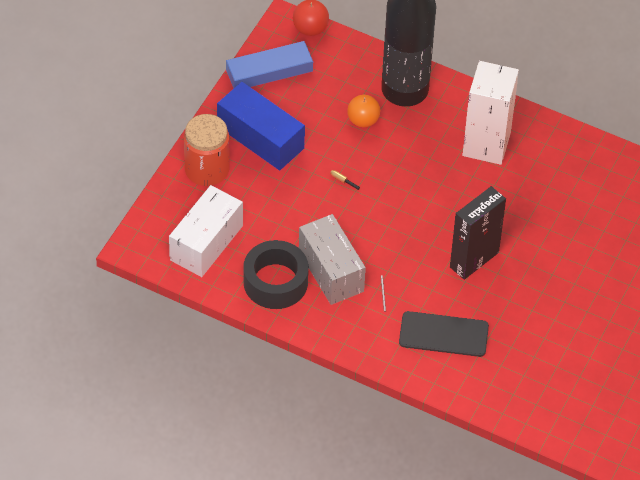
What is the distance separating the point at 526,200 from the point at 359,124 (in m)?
0.334

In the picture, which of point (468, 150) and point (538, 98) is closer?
point (468, 150)

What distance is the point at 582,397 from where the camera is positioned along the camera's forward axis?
4550 mm

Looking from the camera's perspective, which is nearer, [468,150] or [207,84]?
[468,150]

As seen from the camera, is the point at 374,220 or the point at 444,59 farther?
the point at 444,59

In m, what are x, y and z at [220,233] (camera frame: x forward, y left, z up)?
(4.655, 0.173, 0.011)

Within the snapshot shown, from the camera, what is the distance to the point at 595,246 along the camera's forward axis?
473.3 cm

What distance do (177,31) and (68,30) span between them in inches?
9.91

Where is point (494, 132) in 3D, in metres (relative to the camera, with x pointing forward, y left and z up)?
(4.762, -0.311, 0.191)

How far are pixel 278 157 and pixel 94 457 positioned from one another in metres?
1.027

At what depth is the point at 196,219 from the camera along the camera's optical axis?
4656mm

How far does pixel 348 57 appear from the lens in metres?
4.969

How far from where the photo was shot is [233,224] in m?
4.693

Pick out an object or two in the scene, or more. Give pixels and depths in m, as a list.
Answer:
- jar [206,150]: 4.703 m

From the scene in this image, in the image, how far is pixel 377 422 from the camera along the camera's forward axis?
558.7 cm

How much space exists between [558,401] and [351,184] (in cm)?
56.7

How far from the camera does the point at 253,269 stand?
4.630 meters

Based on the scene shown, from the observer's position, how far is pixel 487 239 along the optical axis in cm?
464.3
